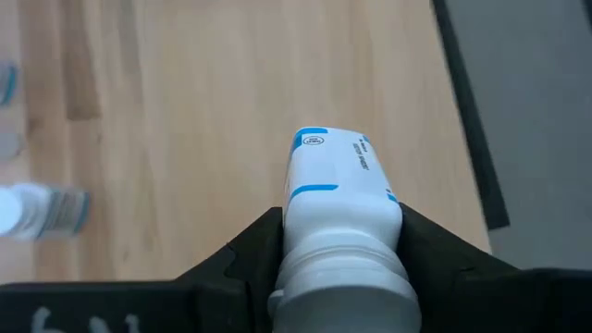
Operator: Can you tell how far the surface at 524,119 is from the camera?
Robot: Roughly 109.4 centimeters
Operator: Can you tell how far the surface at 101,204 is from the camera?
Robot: Roughly 32.2 centimeters
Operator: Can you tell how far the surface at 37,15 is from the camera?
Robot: Roughly 34.6 centimeters
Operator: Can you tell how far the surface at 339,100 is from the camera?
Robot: Roughly 35.2 centimeters
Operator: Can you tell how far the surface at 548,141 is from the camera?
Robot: Roughly 108.7 centimeters
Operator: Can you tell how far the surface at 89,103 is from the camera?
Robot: Roughly 33.6 centimeters
